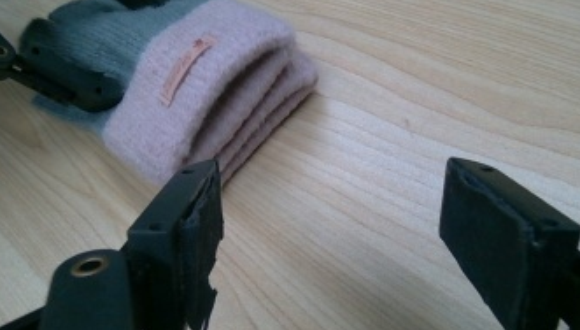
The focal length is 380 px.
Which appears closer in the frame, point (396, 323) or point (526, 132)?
point (396, 323)

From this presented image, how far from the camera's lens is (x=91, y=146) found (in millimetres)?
190

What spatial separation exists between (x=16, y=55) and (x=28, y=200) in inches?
2.69

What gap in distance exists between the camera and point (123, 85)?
0.580 feet

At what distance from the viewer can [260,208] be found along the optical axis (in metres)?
0.156

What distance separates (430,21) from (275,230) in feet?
0.409

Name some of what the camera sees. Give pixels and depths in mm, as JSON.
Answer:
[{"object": "pink cuff", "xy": [211, 79], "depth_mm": 140}]

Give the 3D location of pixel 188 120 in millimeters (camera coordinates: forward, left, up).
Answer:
(140, 37, 16)

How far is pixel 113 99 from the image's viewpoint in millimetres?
172

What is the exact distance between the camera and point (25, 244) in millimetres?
171

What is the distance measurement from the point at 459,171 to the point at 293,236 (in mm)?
76

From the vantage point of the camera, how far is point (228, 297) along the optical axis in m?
0.141

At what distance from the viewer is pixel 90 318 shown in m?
0.053

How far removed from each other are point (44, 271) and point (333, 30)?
0.172m

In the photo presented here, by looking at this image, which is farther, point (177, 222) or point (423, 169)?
point (423, 169)

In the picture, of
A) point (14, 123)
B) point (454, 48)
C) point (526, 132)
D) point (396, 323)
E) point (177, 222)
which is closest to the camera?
point (177, 222)

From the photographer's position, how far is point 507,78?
0.158 meters

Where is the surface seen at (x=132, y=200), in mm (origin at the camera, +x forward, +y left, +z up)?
(169, 69, -16)
